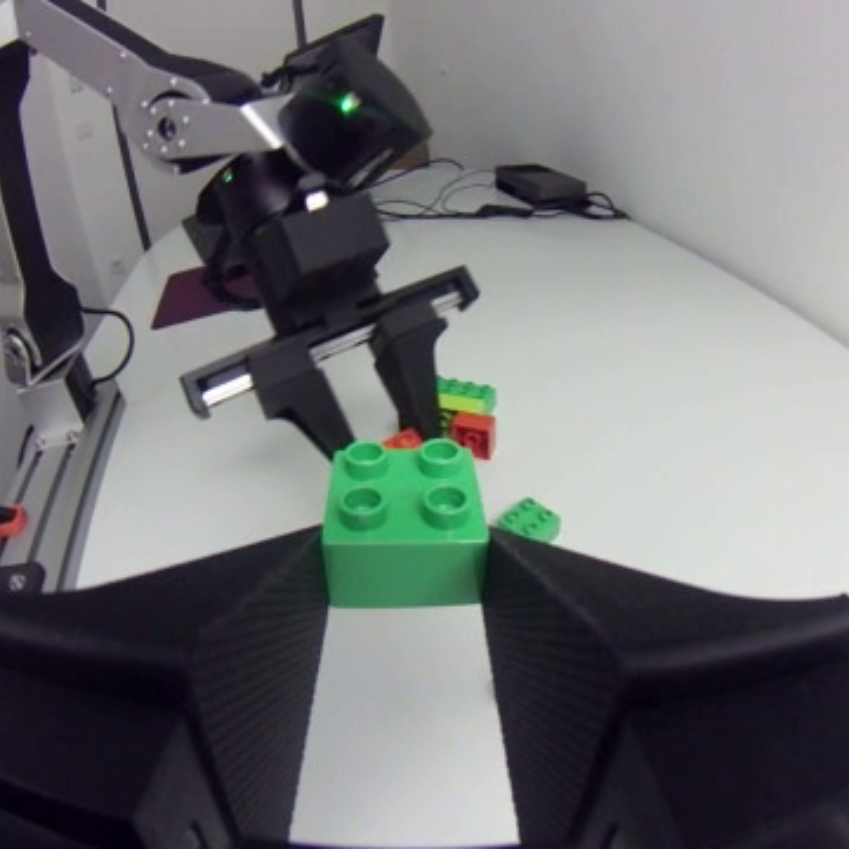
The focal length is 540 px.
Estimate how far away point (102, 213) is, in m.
2.438
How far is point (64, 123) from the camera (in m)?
2.089
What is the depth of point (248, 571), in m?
0.070
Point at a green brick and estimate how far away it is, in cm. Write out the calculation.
Location: (404, 520)
Edges: (323, 526), (484, 521)
Apparent span = √((484 − 323)² + (526 − 521)²) = 161 px
Real span ≈ 3.1 cm
Depth = focal length × real span / apparent span = 540 × 3.1 / 161 = 10.4 cm
